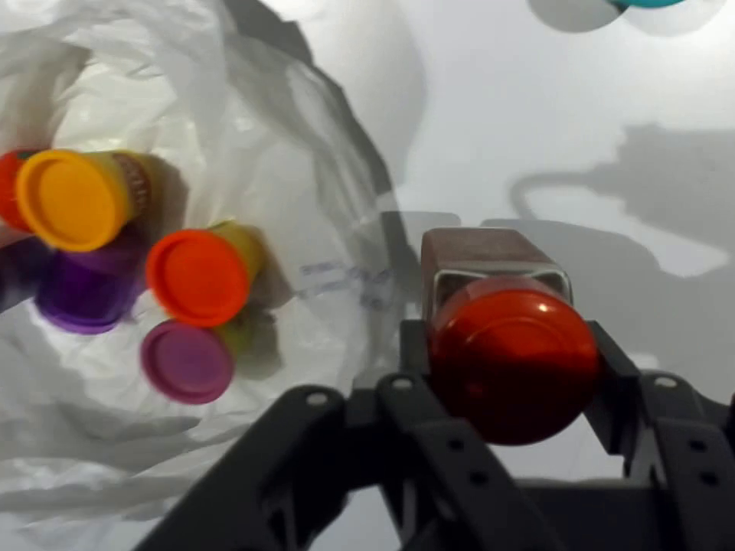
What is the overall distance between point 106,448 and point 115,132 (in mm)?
203

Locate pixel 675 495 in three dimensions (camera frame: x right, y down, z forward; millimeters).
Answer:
(46, 33, 81)

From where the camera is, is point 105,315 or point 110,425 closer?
point 105,315

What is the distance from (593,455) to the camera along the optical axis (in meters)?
0.344

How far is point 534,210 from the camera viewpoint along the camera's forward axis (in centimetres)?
29.9

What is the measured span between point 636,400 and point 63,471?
0.975ft

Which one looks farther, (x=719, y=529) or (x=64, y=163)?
(x=64, y=163)

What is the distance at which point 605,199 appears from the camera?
29.0 centimetres

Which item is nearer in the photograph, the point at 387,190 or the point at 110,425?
the point at 387,190

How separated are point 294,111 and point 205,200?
8.7 cm

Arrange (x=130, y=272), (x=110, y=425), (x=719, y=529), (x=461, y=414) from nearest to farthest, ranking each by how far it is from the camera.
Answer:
(x=719, y=529) < (x=461, y=414) < (x=130, y=272) < (x=110, y=425)

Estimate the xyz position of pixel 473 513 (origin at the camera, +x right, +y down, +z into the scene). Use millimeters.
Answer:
(15, 33, 78)

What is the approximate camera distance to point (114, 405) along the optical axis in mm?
385

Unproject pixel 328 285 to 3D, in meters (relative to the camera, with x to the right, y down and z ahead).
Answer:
(-0.020, 0.005, 0.298)

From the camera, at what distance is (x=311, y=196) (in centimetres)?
26.7

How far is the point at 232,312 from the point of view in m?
0.288

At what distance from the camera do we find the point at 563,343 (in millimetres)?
137

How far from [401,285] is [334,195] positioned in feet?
0.278

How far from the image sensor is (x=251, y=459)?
10.0cm

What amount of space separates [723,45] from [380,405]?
252mm

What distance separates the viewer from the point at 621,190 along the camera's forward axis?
28.7cm

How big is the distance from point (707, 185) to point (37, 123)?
35.7 cm

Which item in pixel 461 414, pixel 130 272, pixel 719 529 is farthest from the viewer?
pixel 130 272
